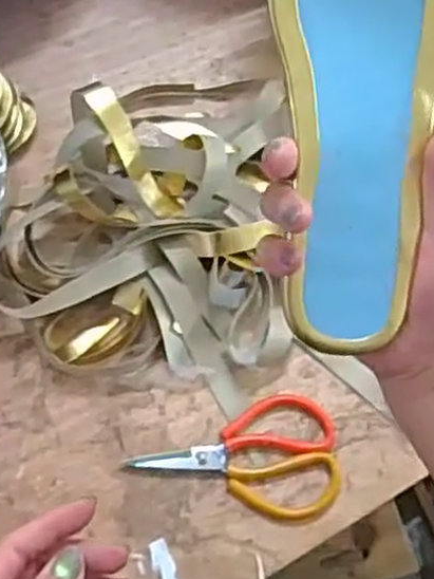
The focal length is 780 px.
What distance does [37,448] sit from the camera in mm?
729

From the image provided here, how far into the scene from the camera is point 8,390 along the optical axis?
75.2cm

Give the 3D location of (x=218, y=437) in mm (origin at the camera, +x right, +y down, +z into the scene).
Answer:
(1, 137, 739)

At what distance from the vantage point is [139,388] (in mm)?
754

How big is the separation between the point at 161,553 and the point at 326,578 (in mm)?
325

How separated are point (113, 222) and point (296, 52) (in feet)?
1.46

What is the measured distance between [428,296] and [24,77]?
658mm

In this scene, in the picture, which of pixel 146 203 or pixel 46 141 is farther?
pixel 46 141

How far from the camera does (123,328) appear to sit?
76.8 centimetres

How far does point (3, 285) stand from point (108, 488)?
0.22m

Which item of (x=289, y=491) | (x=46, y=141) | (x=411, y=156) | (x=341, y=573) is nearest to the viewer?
(x=411, y=156)

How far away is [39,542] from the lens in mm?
388

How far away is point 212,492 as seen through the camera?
28.63 inches

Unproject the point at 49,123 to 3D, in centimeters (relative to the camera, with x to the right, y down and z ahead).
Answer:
(-19.1, -18.8, 86.4)

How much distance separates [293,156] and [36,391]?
0.48 m

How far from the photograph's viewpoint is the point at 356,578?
94.0cm

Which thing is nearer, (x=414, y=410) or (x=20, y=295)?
(x=414, y=410)

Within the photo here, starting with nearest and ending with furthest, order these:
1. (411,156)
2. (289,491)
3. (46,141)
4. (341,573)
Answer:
1. (411,156)
2. (289,491)
3. (46,141)
4. (341,573)

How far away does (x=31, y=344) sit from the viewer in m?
0.78

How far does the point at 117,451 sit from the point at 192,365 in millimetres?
106

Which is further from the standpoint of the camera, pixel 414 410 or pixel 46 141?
pixel 46 141

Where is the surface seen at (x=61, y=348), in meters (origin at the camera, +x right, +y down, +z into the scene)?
(-0.151, 0.056, 0.759)

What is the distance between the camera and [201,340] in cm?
76.7
